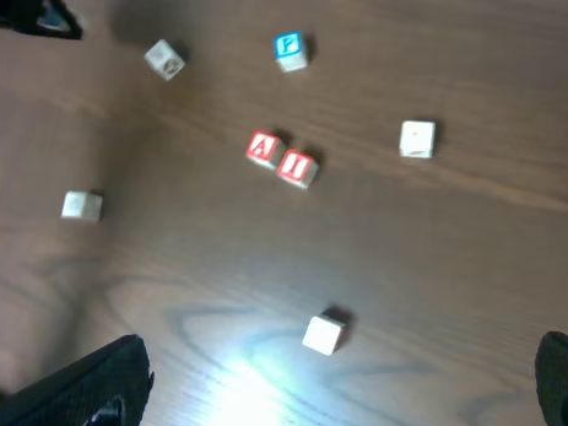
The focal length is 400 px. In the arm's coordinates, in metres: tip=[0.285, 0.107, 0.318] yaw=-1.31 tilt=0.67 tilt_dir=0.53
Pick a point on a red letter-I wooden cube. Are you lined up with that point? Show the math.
Red letter-I wooden cube: pixel (268, 147)
Spot straight below the gripper: (404, 320)
Error right in the image ≈ -0.142 m
Error up in the image ≈ 0.186 m
Image right, in the arm's axes = (cos(yaw), sin(yaw)) = (cos(-1.31), sin(-1.31)) = (0.258, -0.966)
Image up, in the arm's axes = (-sin(yaw), cos(yaw)) = (0.966, 0.258)
Move = error right × image right + error up × image up = -0.142 × (0.258, -0.966) + 0.186 × (0.966, 0.258) = (0.143, 0.185) m
Target = tip + move = (0.285, 0.107) + (0.143, 0.185) = (0.428, 0.292) m
Distance to move = √(0.143² + 0.185²) = 0.234 m
Lined up (within 0.02 m)? 0.234 ≥ 0.02, so no
